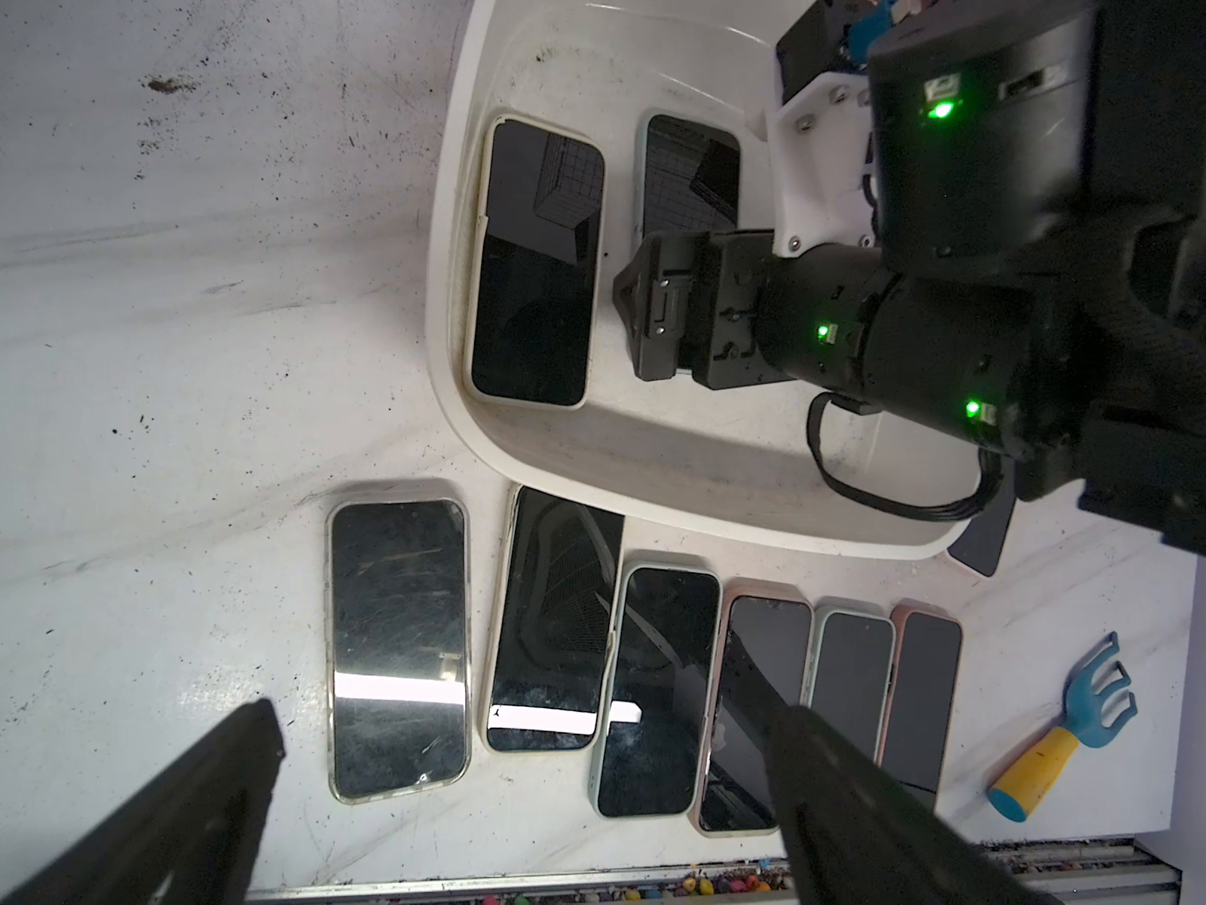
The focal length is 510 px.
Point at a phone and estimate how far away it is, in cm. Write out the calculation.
Location: (558, 589)
Edges: (498, 617), (609, 631)
Apparent span = √((609 - 498)² + (631 - 617)²) = 112 px
Physical span ≈ 7.0 cm
Distance from the camera = focal length · physical span / apparent span = 510 · 7.0 / 112 = 31.9 cm
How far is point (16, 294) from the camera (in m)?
0.23
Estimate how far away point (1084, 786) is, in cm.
48.1
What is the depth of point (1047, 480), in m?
0.16
